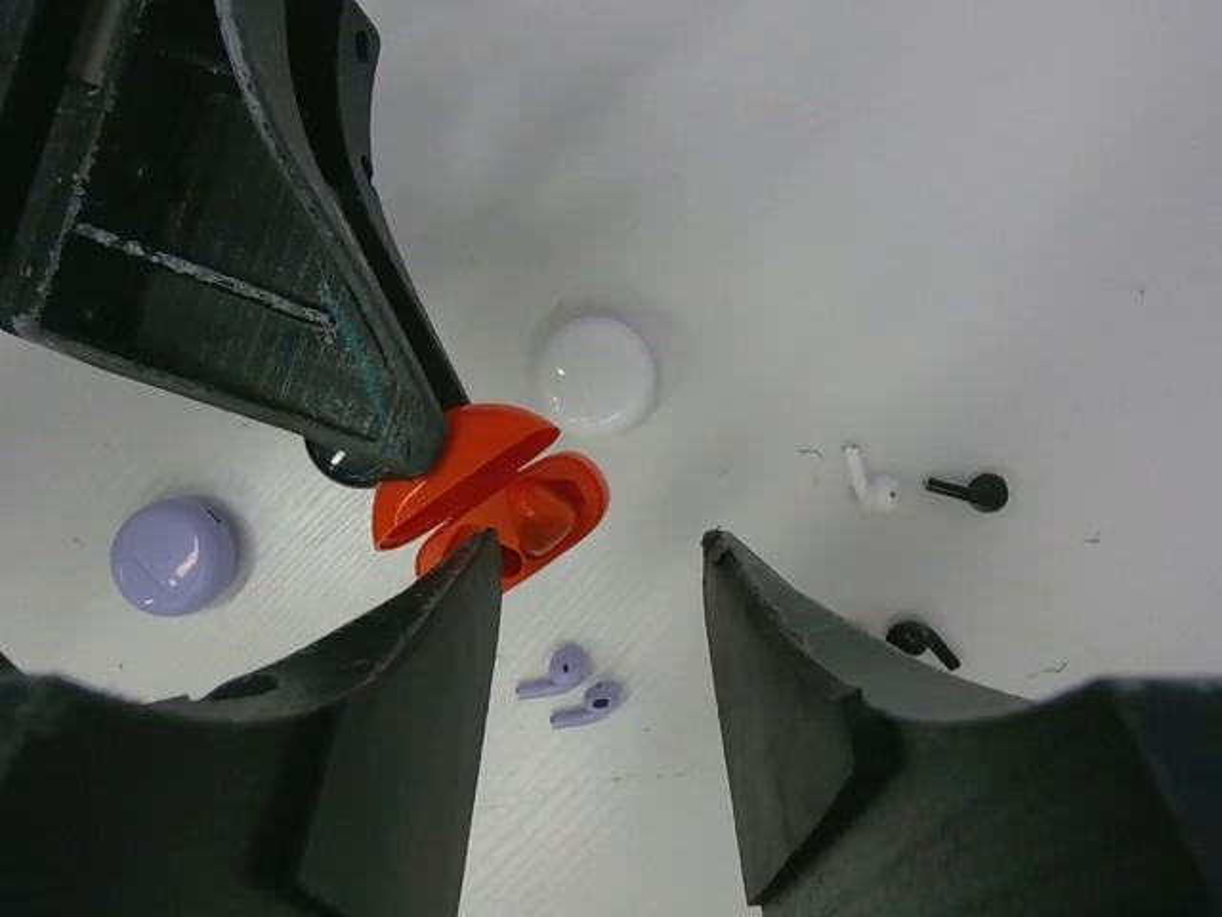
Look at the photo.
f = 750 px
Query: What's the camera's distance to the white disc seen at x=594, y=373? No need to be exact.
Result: 303 mm
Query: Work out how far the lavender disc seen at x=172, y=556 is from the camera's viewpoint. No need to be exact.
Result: 306 mm
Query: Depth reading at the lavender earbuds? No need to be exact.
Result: 307 mm
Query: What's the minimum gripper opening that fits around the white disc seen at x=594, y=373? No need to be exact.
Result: 51 mm
